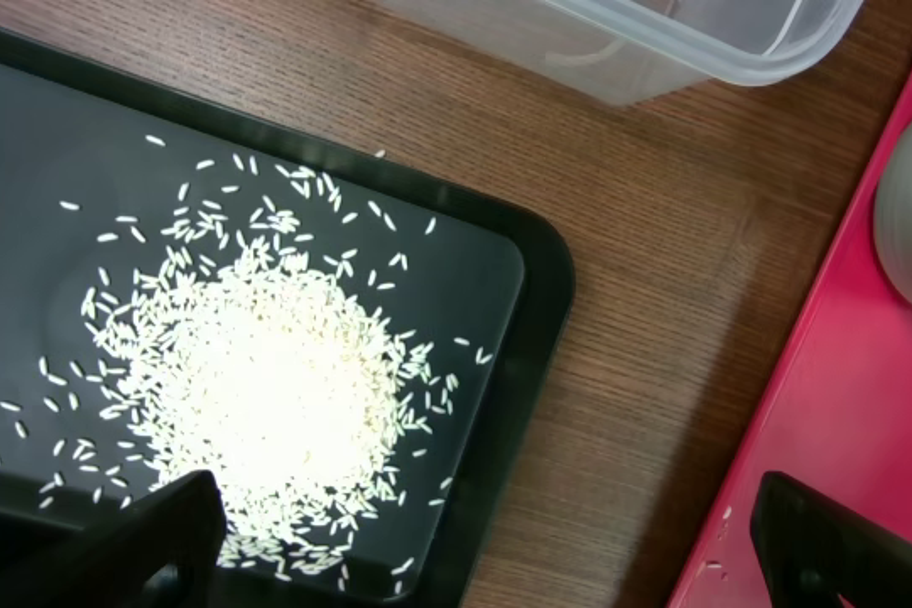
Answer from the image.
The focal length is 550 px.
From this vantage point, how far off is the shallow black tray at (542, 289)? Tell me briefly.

215 mm.

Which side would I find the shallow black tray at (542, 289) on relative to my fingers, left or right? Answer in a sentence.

The answer is right.

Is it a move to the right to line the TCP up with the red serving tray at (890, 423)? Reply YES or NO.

YES

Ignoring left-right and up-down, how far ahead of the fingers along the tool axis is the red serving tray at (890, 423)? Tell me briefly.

Close to 125 mm.

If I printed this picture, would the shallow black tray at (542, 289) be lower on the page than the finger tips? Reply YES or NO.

NO.

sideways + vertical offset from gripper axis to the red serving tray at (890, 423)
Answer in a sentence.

It's 179 mm right and 82 mm down.

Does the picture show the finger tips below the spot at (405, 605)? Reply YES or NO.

NO.

